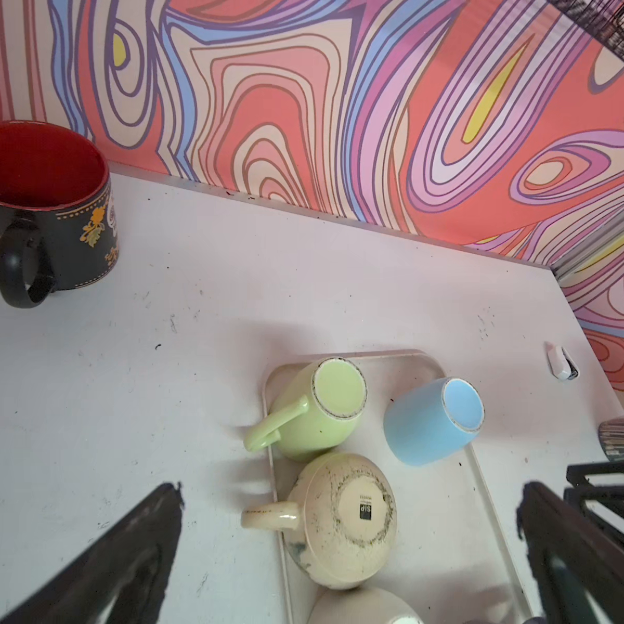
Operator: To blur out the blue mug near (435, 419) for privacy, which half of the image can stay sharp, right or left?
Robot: left
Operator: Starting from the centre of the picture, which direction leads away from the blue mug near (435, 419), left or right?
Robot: left
